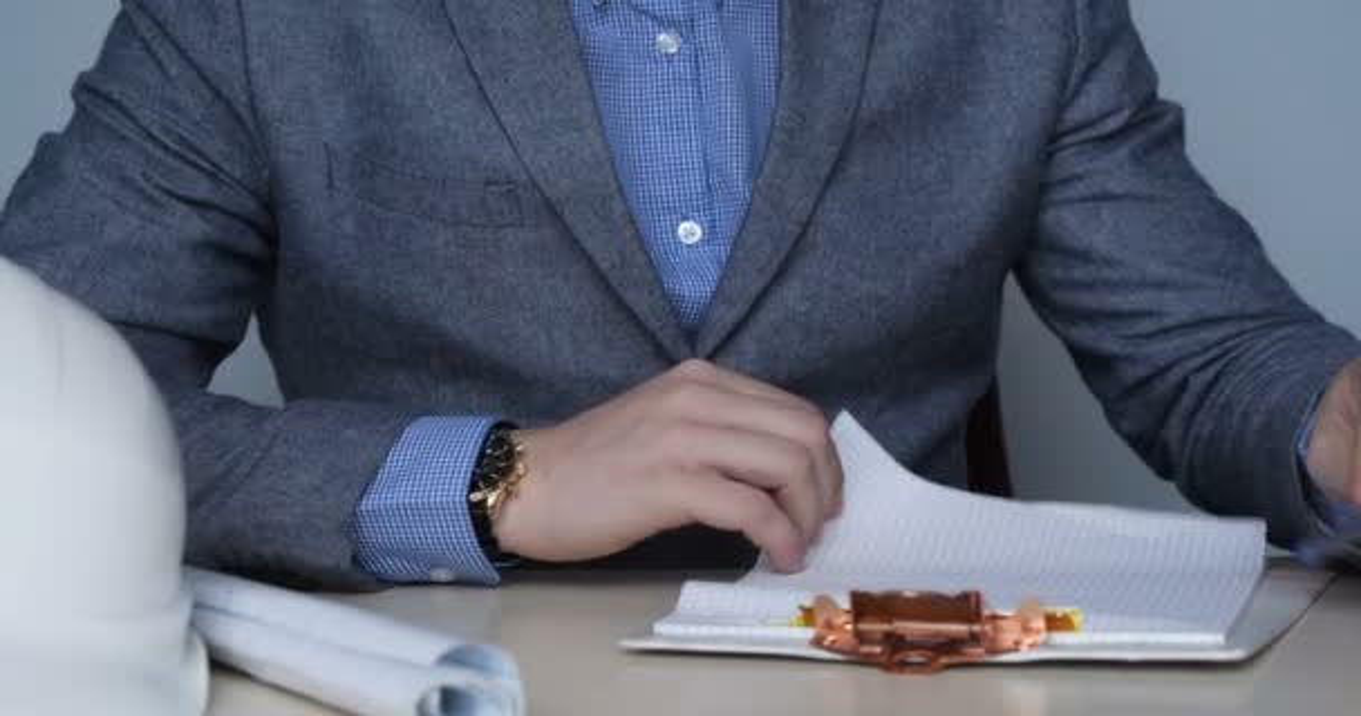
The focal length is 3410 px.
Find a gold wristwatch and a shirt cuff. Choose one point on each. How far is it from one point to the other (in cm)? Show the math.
Gold wristwatch: at (495, 486), depth ≈ 155.2 cm
Shirt cuff: at (426, 506), depth ≈ 153.6 cm
Offset in the image plane ≈ 3.2 cm
Depth offset = 155.2 − 153.6 = 1.6 cm
Total distance = √(offset in the image plane² + depth offset²) = √(3.2² + 1.6²) = 3.6 cm
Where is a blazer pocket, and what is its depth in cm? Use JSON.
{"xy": [424, 193], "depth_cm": 176.4}
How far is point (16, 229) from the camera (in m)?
1.735
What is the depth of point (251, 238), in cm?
181.8
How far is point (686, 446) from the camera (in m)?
1.492
